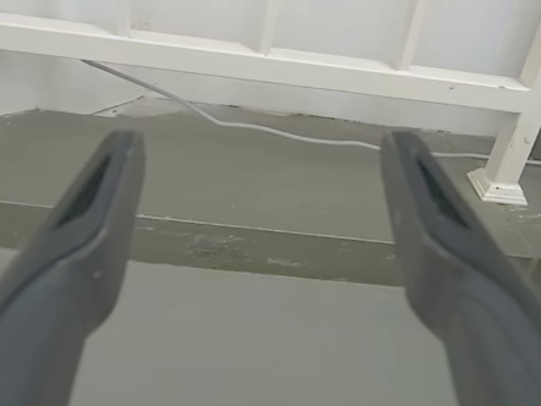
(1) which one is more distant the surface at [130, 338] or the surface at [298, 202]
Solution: That's the surface at [298, 202].
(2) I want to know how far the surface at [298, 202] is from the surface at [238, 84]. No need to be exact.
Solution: 298 mm
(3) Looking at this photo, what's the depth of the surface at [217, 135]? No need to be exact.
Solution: Roughly 941 mm.
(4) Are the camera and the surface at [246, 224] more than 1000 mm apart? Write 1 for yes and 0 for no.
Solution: 0
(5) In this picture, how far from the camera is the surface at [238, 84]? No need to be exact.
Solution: Somewhere near 1031 mm.
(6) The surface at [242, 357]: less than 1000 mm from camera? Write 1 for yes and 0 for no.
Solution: 1
